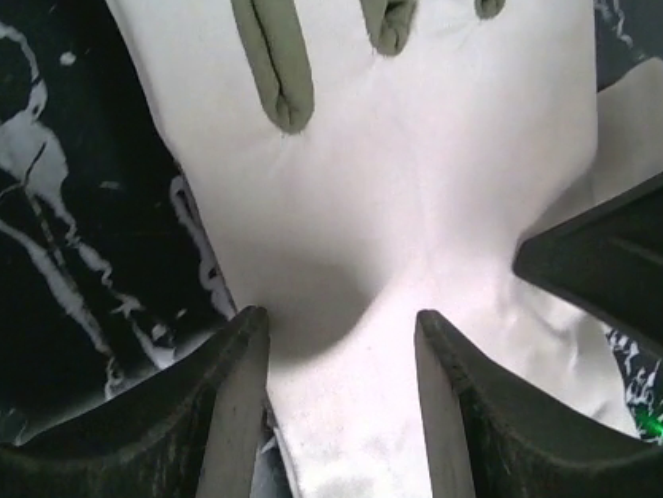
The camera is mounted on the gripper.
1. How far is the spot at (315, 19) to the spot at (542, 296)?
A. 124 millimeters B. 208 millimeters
A. 124 millimeters
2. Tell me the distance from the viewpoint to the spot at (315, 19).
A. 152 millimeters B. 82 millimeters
A. 152 millimeters
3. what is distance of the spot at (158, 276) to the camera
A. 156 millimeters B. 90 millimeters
A. 156 millimeters
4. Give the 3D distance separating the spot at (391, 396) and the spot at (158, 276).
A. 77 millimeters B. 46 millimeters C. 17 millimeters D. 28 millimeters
A. 77 millimeters
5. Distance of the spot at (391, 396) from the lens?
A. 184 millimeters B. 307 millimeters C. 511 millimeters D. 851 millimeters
A. 184 millimeters
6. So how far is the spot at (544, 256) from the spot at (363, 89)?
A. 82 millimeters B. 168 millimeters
A. 82 millimeters
